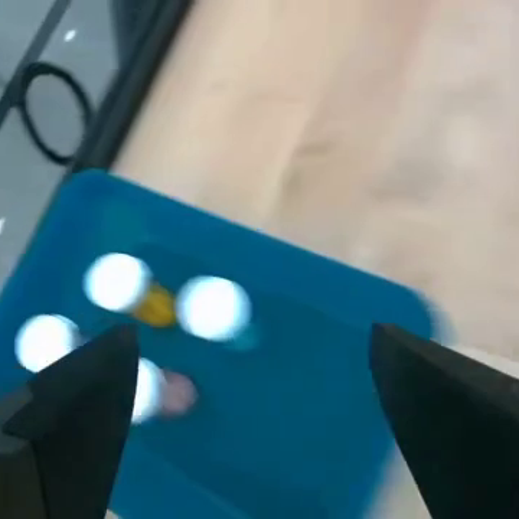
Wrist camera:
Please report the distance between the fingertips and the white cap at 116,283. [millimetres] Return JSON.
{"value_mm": 111}
